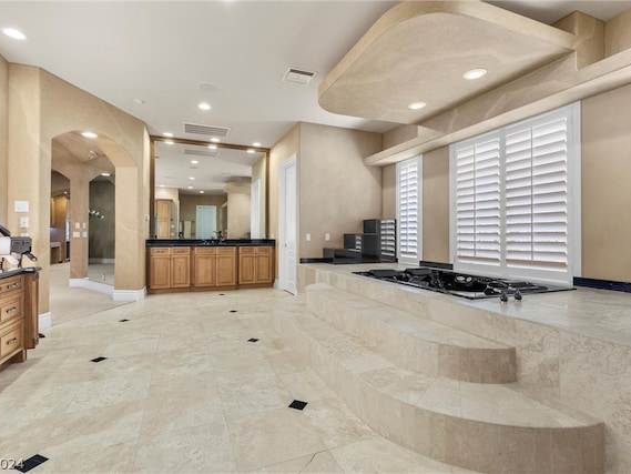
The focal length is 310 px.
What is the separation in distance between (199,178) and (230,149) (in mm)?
3535

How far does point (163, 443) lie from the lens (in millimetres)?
1685

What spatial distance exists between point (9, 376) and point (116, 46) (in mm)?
3210

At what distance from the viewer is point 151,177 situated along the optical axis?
604 cm

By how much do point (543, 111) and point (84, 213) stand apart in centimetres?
866

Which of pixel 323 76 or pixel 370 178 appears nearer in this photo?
pixel 323 76

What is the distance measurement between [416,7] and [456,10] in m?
0.25

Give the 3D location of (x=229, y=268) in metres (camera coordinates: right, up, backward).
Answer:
(-1.82, -0.65, -6.38)

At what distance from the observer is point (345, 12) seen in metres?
2.62

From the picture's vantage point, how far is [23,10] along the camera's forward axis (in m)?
2.63

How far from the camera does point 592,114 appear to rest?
8.82ft

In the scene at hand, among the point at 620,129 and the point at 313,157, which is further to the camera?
the point at 313,157

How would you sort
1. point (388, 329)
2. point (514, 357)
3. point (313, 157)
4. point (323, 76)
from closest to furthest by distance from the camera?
point (514, 357) < point (388, 329) < point (323, 76) < point (313, 157)

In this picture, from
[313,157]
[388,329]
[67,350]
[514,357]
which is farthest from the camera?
[313,157]

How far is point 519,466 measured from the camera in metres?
1.47

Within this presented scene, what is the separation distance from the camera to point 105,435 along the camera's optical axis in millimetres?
1738

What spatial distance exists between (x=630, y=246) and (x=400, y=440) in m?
2.42

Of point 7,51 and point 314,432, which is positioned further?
point 7,51

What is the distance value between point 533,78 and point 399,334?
2.59m

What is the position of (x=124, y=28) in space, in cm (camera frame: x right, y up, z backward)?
(-180, 196, -284)

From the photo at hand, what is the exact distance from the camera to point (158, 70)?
3.59 m

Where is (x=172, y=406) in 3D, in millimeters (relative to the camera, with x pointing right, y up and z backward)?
(-970, -1149, -2050)

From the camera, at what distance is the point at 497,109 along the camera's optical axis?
3103 mm
